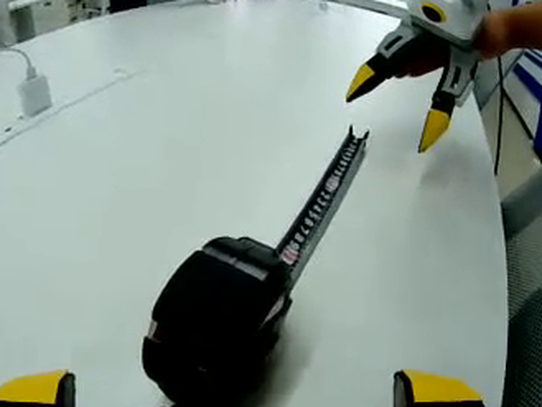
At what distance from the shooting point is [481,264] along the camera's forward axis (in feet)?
0.905

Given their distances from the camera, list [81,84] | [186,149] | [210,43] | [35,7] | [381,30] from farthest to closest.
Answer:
[35,7], [381,30], [210,43], [81,84], [186,149]

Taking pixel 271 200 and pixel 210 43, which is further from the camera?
pixel 210 43

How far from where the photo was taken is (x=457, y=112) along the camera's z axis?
0.562 metres

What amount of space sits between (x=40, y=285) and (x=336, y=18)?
4.314 feet

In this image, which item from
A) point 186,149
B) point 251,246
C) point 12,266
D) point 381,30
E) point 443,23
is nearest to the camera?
point 251,246

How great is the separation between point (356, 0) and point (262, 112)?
9.534ft

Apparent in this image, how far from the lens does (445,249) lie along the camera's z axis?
286 mm

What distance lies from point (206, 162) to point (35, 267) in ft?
0.632

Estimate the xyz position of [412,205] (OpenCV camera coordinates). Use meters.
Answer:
(0.142, 0.001, 0.329)

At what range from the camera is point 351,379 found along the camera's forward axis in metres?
0.189

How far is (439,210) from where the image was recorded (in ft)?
1.081

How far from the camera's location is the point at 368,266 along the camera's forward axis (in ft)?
0.860

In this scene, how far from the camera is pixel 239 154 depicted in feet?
1.196

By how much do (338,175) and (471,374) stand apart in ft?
0.708

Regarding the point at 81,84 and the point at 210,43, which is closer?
the point at 81,84

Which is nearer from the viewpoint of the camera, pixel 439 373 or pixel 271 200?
pixel 439 373

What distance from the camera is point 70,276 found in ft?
0.722

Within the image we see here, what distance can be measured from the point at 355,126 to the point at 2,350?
452mm

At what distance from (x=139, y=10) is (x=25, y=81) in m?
0.917

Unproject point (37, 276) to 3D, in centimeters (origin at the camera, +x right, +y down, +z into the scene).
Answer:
(-17.4, 5.3, 21.4)

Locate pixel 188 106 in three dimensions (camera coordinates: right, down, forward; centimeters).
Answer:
(-10.9, -13.1, 44.6)

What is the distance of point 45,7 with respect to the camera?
2.230 meters
